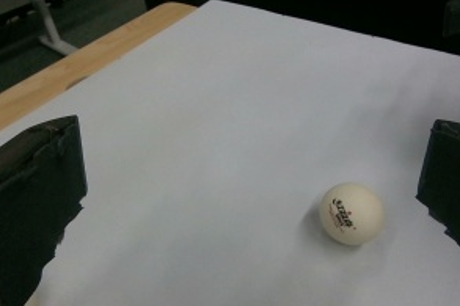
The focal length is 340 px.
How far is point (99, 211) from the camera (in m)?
0.26
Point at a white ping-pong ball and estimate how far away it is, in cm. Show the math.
Pixel: (350, 204)
Edge pixels: (330, 234), (373, 192)
Span in pixels = √((373 − 330)² + (234 − 192)²) = 60 px
Real span ≈ 3.8 cm
Depth = focal length × real span ÷ span in pixels = 340 × 3.8 ÷ 60 = 21.5 cm
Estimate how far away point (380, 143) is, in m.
0.30
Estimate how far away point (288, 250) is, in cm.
22.9
